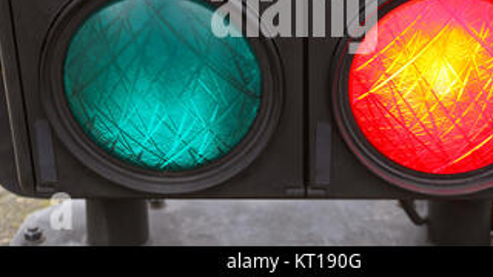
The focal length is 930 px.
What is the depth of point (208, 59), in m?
0.907
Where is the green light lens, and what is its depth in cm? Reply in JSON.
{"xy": [160, 82], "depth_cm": 91.1}
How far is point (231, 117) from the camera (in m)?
0.933
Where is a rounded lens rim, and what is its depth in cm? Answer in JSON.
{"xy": [127, 168], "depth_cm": 95.6}
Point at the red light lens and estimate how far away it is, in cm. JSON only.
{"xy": [449, 83], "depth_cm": 91.1}
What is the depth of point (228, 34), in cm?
90.2
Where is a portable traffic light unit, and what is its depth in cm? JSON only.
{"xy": [290, 97], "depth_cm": 94.1}
